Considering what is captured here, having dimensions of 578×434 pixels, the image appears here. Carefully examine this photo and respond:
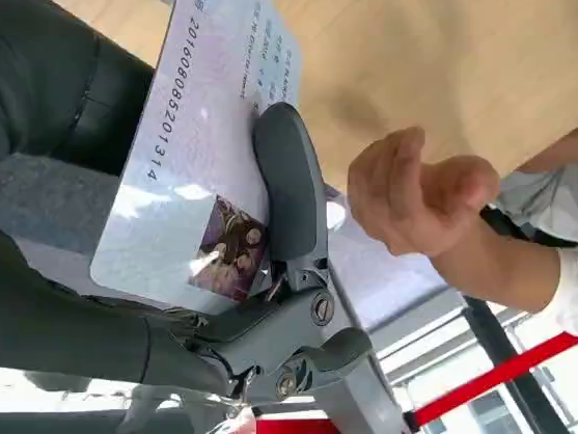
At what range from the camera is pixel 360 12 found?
0.291 m

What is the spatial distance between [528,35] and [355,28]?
166 mm

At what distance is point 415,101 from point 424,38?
0.060m

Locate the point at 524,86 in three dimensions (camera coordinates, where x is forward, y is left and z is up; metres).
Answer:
(0.414, -0.219, 0.121)

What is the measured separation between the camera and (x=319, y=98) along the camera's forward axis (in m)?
0.337

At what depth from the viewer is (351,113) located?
1.185 feet

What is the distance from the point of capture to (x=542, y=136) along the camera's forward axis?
1.623 feet

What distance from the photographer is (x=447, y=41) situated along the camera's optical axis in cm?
33.7

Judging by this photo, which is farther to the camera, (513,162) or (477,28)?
(513,162)

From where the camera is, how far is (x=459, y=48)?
348 millimetres

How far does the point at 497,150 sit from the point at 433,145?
9.6 cm

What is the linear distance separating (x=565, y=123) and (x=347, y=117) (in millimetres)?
284

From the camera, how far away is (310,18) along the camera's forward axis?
11.12 inches

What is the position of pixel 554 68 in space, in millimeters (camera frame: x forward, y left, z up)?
(407, -244, 137)

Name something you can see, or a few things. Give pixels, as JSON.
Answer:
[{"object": "pale printed card", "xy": [200, 145]}]

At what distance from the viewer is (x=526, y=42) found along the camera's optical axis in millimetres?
368
